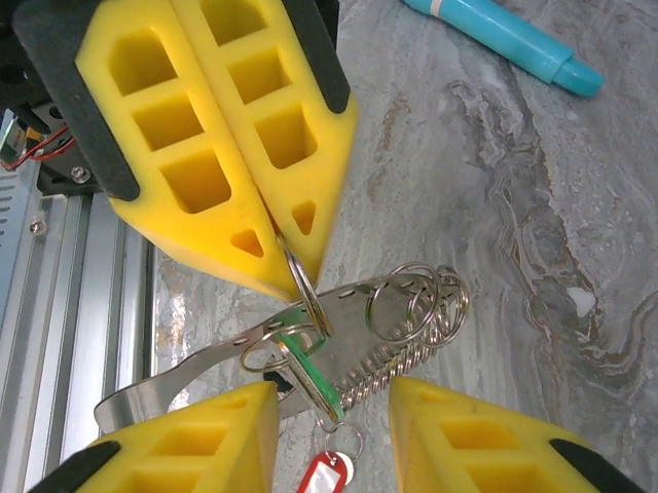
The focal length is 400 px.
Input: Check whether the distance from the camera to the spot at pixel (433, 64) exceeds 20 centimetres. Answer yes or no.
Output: yes
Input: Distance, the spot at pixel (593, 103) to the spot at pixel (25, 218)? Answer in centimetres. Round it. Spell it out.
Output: forty-nine centimetres
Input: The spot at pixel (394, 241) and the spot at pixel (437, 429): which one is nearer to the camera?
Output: the spot at pixel (437, 429)
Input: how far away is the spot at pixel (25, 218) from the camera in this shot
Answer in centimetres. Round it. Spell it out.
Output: thirty-one centimetres
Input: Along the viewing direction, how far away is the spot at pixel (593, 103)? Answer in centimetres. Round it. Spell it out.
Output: thirty-six centimetres
